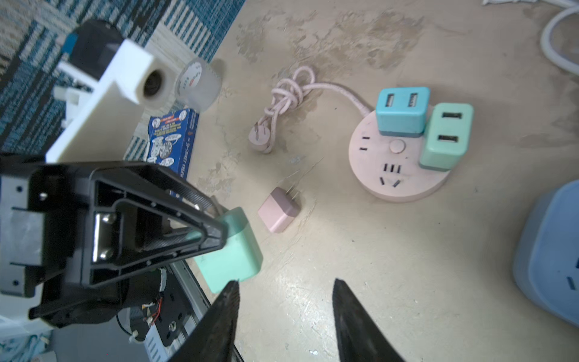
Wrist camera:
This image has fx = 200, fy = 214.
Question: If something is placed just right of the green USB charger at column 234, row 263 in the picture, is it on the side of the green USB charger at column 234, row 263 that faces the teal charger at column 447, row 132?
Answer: yes

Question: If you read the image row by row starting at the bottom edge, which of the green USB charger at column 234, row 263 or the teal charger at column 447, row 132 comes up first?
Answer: the green USB charger

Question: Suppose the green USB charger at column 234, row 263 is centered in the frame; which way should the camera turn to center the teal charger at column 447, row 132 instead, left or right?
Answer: right

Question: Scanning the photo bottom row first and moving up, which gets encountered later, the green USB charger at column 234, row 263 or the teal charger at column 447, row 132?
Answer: the teal charger

